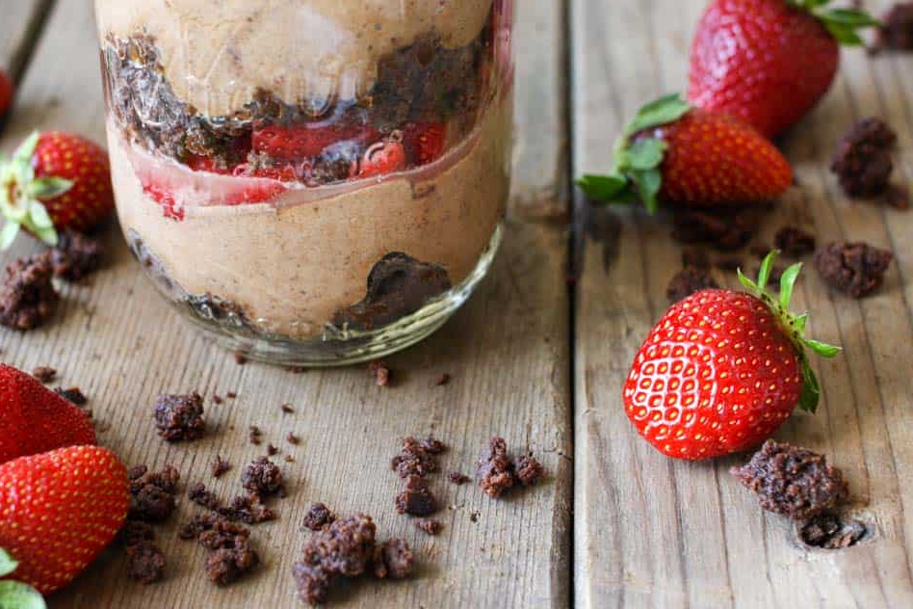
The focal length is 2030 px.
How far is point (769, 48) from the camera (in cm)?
48.1
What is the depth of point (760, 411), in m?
0.387
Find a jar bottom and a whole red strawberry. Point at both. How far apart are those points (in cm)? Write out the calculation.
Jar bottom: at (352, 340), depth ≈ 41.8 cm
Whole red strawberry: at (689, 160), depth ≈ 45.7 cm
Offset across the image ≈ 8.5 cm
Depth offset = 45.7 - 41.8 = 3.9 cm
Straight-line distance = √(offset across the image² + depth offset²) = √(8.5² + 3.9²) = 9.4 cm
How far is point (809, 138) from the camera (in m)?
0.497
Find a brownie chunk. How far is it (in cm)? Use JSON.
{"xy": [793, 481], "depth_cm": 38.4}
